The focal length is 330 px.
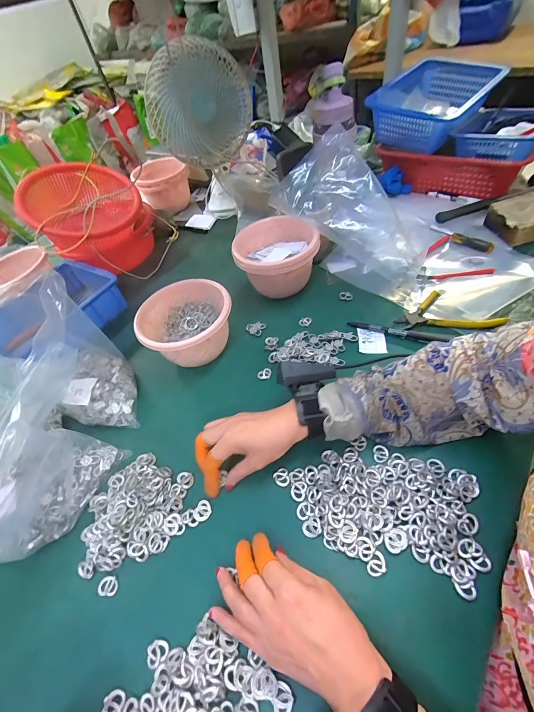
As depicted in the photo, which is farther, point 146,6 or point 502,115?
point 502,115

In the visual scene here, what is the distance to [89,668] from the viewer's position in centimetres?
31.1

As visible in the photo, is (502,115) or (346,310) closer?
(346,310)

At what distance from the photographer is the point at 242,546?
339 mm

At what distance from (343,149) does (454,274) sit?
286 mm

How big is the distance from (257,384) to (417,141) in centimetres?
64.2

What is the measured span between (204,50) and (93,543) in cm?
84.1

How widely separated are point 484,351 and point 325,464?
0.696ft

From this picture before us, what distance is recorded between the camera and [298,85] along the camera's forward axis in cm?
210.4

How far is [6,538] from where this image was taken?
362mm

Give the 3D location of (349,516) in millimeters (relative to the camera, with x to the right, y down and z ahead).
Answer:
(88, 171, 346)

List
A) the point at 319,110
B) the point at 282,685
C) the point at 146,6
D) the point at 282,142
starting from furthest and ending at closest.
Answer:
the point at 282,142
the point at 319,110
the point at 146,6
the point at 282,685

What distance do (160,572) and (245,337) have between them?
349 mm

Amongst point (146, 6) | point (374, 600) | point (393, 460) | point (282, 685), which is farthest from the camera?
point (146, 6)

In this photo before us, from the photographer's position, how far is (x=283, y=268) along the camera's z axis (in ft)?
1.755

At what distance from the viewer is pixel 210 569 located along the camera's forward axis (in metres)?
0.351

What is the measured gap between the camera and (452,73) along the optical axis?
748mm

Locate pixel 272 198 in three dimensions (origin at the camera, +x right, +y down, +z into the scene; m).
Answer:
(0.009, -0.267, 0.553)

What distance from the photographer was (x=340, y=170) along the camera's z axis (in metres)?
0.545

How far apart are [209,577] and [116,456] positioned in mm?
200

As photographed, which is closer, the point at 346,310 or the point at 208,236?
the point at 346,310

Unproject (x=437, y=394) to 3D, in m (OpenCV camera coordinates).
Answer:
(0.187, 0.042, 0.356)

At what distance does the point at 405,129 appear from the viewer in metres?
0.677
